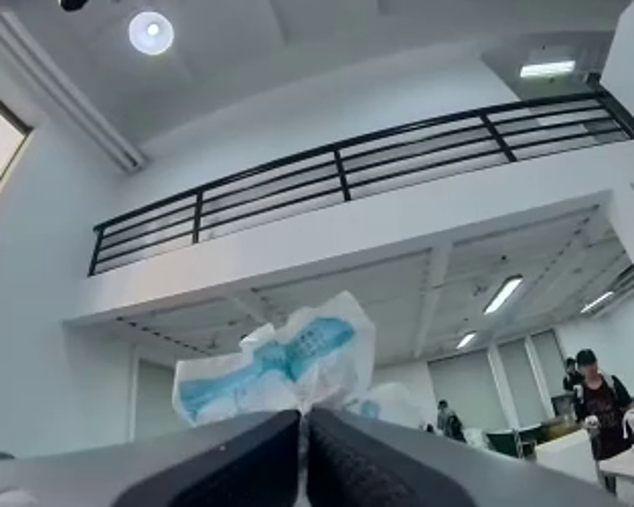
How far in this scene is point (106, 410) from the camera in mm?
2782

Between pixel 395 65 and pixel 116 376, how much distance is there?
16.148 ft

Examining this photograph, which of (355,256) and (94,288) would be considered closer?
(355,256)

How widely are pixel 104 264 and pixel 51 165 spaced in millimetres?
1358

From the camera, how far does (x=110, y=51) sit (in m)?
3.249

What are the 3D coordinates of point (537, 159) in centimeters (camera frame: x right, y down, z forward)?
(169.6, -73.0, 201.4)

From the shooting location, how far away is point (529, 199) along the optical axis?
6.279ft

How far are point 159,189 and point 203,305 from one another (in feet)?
5.096

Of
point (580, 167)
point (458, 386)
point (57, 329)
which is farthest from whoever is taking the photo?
point (458, 386)

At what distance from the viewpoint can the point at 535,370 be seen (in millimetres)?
5309

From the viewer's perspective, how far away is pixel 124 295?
8.154 ft

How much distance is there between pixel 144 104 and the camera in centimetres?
402.8

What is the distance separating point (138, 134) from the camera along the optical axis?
380.2 centimetres

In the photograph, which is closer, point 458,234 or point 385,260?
point 458,234

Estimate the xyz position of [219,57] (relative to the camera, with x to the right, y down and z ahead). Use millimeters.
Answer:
(-1326, -2713, 3703)

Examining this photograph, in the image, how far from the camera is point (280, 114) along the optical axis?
3.408m

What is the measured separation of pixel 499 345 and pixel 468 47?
18.166 feet

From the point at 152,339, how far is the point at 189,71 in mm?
3810

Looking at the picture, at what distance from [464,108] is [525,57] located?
231.4 cm

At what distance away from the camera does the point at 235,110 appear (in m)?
3.488

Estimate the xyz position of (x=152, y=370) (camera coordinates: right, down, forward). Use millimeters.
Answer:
(-2246, 1594, 3705)

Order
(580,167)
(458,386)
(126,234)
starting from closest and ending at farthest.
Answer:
(580,167) → (126,234) → (458,386)
